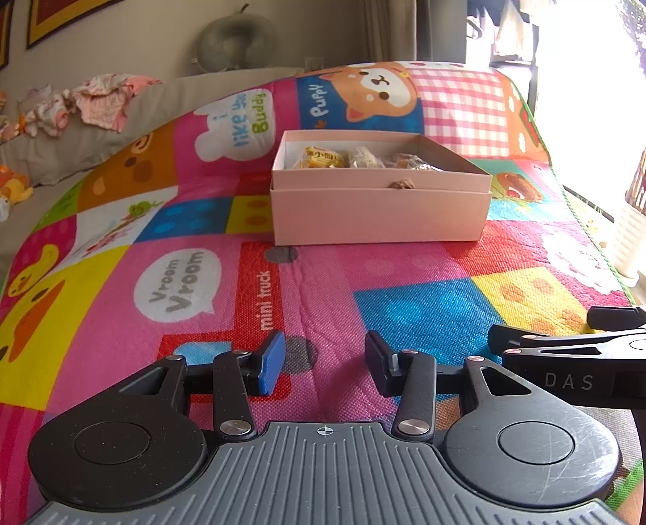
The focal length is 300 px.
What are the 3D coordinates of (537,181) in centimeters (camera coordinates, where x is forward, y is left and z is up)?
(40.6, -36.0, 14.5)

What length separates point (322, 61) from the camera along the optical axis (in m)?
1.036

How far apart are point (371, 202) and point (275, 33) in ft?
3.682

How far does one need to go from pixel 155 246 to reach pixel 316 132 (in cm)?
25.1

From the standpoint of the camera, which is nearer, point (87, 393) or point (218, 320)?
point (87, 393)

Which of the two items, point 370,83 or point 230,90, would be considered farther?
point 230,90

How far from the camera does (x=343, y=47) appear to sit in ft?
3.330

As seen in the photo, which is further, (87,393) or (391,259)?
(391,259)

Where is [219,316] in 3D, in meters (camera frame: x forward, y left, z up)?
(0.183, 0.068, -0.031)

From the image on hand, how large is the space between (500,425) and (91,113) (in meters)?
1.338

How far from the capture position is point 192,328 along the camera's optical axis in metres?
0.171

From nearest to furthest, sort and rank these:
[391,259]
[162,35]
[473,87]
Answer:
1. [391,259]
2. [473,87]
3. [162,35]

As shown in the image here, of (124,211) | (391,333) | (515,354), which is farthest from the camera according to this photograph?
(124,211)

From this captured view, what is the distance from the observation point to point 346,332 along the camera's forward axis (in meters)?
0.177

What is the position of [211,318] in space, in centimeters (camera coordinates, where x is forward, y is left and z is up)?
(18.0, 7.3, -3.3)

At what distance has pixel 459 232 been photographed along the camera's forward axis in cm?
25.9

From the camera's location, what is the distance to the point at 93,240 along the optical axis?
0.334m

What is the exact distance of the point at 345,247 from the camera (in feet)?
0.839

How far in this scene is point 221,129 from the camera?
402 mm

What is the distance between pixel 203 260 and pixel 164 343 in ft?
0.297

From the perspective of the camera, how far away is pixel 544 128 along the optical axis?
190.2 cm

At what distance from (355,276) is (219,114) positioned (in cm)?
35.5

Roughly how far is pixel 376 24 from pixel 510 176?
26.09 inches
